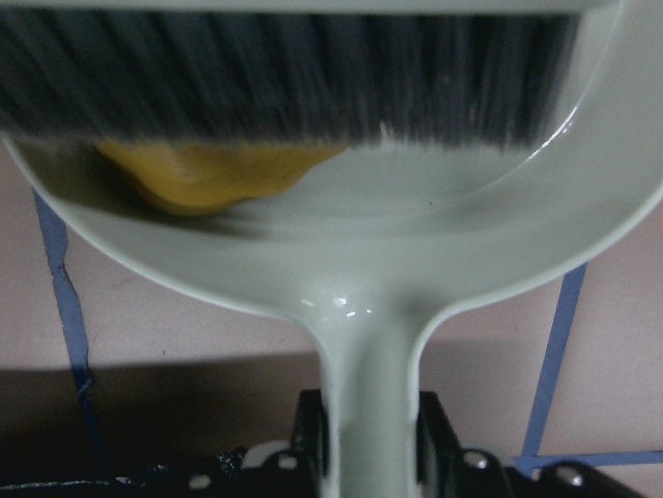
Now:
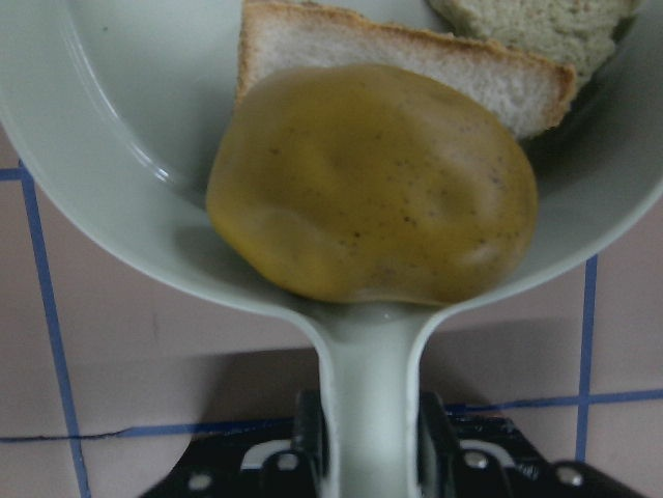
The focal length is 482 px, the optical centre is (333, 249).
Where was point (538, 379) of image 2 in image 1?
[458, 430]
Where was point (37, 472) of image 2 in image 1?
out of view
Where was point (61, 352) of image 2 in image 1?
out of view
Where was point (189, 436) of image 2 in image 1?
out of view
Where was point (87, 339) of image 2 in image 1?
out of view
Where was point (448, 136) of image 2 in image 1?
out of view
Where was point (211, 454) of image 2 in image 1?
out of view
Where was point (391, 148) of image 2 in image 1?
out of view
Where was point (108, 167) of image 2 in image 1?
out of view
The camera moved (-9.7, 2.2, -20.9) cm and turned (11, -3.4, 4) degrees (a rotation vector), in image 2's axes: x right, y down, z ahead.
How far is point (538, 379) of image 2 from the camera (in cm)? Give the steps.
In image 1: (458, 430)
Lens distortion: small
Corrected for the turn = (458, 430) rotated by (-11, 3.4, -4) degrees = (520, 538)
Disparity in y = 538 - 379 = 159 px
Pixels from centre = 538 - 249 = 289 px
Depth = (focal length · move down - pixels from centre · move ahead) / disparity = (482 · 2.2 - 289 · (-20.9)) / 159 = (1060.4 - (-6040.1)) / 159 = 7100.5 / 159 = 44.7 cm
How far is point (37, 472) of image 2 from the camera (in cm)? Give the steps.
In image 1: out of view, so can't triangulate
Estimated depth ≈ 45.0 cm
